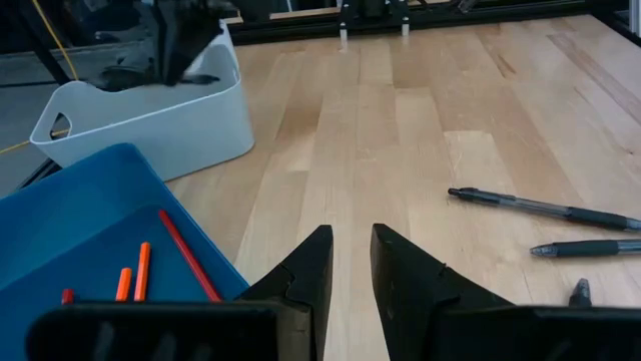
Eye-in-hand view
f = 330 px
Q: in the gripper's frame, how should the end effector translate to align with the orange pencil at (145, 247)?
Left: 16.1 centimetres; down: 8.8 centimetres

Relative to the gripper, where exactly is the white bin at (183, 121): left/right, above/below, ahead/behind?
Left: 14.3 centimetres; up: 0.6 centimetres; forward: 21.0 centimetres

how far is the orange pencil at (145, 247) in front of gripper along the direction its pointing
14.0 centimetres

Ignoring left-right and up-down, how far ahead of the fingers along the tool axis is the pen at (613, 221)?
11.9 centimetres

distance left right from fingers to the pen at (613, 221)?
Right: 20.5 centimetres

